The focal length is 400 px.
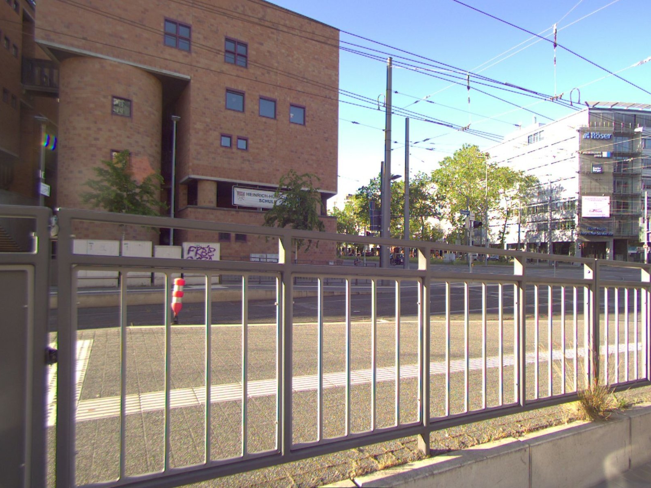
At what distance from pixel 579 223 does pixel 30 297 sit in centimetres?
7296

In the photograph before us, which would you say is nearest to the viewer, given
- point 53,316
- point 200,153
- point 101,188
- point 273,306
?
point 53,316

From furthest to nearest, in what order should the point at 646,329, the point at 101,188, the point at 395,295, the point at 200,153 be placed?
the point at 200,153 > the point at 101,188 > the point at 395,295 > the point at 646,329

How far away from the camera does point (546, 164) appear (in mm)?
70053

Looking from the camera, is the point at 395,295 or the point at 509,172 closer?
the point at 395,295

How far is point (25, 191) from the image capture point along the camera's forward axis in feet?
117

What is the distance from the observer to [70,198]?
85.5ft

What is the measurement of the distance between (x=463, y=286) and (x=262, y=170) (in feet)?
65.8

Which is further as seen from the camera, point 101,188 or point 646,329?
point 101,188

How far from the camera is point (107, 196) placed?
71.6ft

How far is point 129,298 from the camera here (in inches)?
403

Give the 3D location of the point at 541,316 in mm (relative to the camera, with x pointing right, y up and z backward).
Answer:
(4066, -1323, -7274)

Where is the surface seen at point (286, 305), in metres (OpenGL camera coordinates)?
(-0.95, -1.47, -10.02)

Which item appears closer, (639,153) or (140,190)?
(140,190)

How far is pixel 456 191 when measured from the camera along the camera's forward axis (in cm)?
6748

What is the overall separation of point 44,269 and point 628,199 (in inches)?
3125

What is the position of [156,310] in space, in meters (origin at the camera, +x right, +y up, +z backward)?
(-3.68, -1.40, -9.06)

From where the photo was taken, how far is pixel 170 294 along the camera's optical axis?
293 inches

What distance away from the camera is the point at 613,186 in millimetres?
66353

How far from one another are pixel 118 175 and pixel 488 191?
174ft

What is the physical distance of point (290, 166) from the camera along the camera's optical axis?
3256 centimetres

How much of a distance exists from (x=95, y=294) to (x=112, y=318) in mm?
2254

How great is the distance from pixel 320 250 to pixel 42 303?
2510 cm
